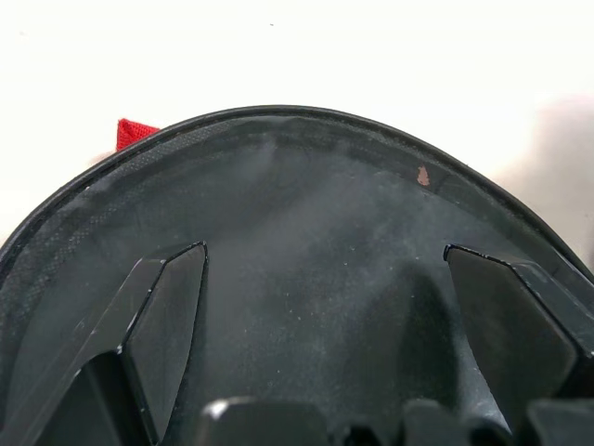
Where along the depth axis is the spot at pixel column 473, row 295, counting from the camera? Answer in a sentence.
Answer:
The photo places the spot at pixel column 473, row 295 at a depth of 91mm.
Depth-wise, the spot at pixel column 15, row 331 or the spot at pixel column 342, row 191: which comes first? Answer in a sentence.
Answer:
In this photo, of the spot at pixel column 15, row 331 and the spot at pixel column 342, row 191, the one closer to the camera is the spot at pixel column 15, row 331.
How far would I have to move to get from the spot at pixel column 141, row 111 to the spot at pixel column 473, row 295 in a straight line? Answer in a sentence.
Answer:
A straight line from the spot at pixel column 141, row 111 to the spot at pixel column 473, row 295 would be 139mm long.
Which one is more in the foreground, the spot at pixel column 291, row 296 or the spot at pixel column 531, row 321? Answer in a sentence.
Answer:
Looking at the spot at pixel column 291, row 296 and the spot at pixel column 531, row 321, what sits nearer the lens is the spot at pixel column 531, row 321.
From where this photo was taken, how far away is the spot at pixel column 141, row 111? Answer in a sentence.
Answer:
From where the picture was taken, the spot at pixel column 141, row 111 is about 150mm away.
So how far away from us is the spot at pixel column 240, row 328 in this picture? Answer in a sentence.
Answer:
Seen from the camera, the spot at pixel column 240, row 328 lies at a depth of 99mm.
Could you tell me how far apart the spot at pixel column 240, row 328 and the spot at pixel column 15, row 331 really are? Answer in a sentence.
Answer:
The segment joining the spot at pixel column 240, row 328 and the spot at pixel column 15, row 331 has a length of 56mm.
